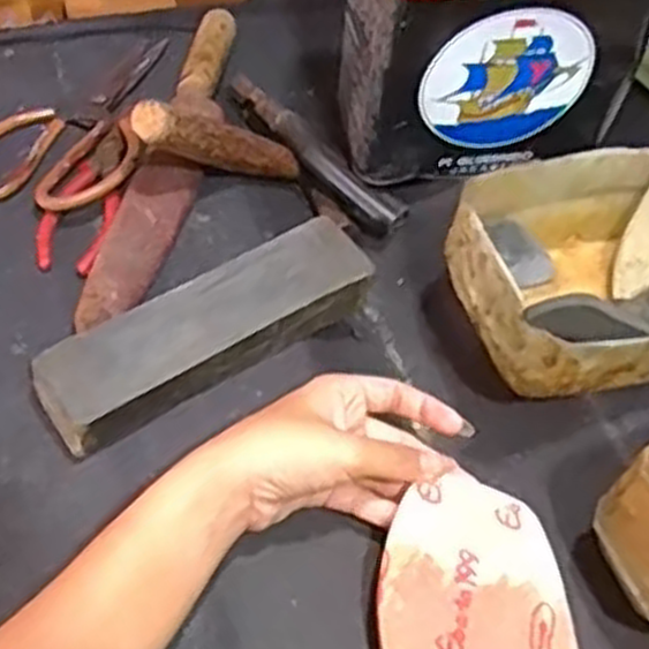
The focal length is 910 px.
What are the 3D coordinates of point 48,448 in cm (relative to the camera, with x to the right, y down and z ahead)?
(-14.4, 6.5, 46.8)

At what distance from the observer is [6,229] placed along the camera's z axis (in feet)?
1.774

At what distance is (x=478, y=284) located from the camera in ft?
1.656

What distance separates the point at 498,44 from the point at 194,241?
216 mm

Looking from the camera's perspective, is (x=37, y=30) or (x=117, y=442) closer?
(x=117, y=442)

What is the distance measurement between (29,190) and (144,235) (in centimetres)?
9.0

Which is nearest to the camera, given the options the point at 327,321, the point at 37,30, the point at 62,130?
the point at 327,321

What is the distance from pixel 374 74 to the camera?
1.823 ft

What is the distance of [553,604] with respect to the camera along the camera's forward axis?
17.29 inches

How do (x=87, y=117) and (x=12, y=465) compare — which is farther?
(x=87, y=117)

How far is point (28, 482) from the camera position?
45.7 centimetres

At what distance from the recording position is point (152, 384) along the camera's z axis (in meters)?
0.461

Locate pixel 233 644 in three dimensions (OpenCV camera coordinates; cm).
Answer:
(-4.3, 14.4, 42.8)

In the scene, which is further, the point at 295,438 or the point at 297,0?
the point at 297,0

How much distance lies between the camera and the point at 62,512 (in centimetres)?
45.4

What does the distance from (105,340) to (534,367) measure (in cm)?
22.0

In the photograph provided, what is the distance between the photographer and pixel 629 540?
44.0cm

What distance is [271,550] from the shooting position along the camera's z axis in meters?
0.455

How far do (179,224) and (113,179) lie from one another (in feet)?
0.168

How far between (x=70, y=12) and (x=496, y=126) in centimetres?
34.9

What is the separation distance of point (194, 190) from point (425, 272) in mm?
159

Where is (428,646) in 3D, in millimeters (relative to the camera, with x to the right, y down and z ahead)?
(42, 137, 418)

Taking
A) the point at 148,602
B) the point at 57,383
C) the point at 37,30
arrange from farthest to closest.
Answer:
1. the point at 37,30
2. the point at 57,383
3. the point at 148,602
